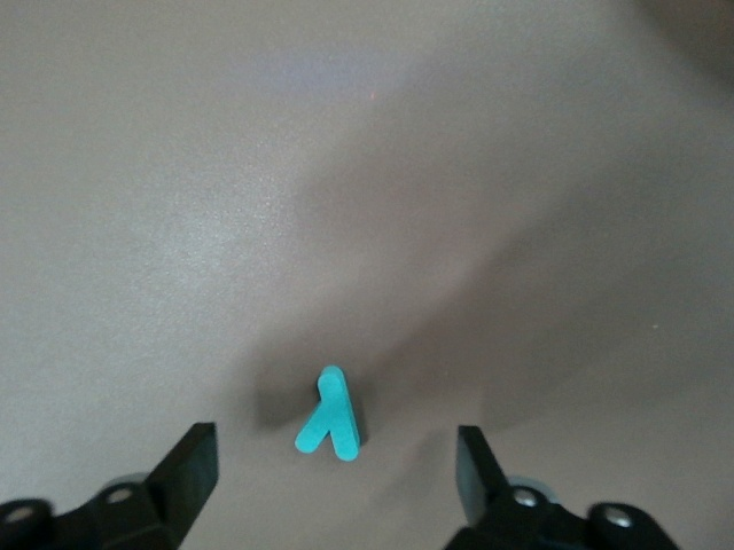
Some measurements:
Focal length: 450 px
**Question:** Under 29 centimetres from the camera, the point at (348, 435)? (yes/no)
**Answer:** Yes

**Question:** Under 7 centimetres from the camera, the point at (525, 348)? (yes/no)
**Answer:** No

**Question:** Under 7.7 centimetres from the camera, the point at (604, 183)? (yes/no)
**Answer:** No

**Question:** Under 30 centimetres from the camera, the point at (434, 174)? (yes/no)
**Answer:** Yes

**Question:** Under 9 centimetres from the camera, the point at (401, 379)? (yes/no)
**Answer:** No

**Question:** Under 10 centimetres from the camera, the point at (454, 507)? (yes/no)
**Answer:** No

